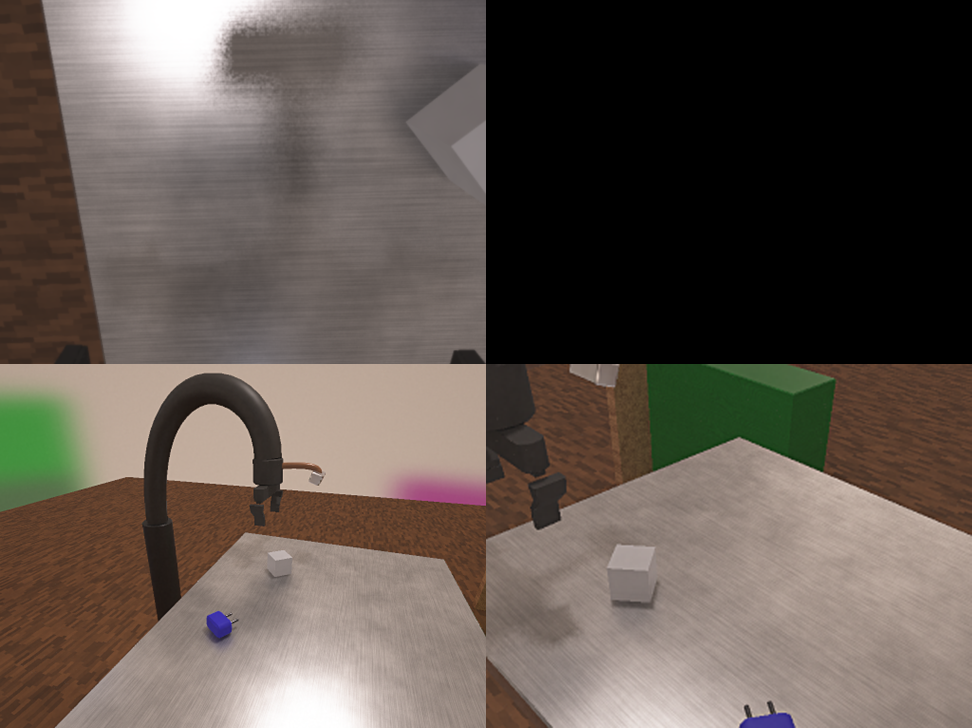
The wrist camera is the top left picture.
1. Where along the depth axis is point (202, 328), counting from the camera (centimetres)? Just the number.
22.3
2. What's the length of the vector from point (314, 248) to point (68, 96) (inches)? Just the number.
5.6
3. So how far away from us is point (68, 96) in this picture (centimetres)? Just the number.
17.2
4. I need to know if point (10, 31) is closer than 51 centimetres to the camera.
no
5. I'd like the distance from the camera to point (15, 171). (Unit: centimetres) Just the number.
116.9
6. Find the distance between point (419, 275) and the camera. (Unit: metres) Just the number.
0.213
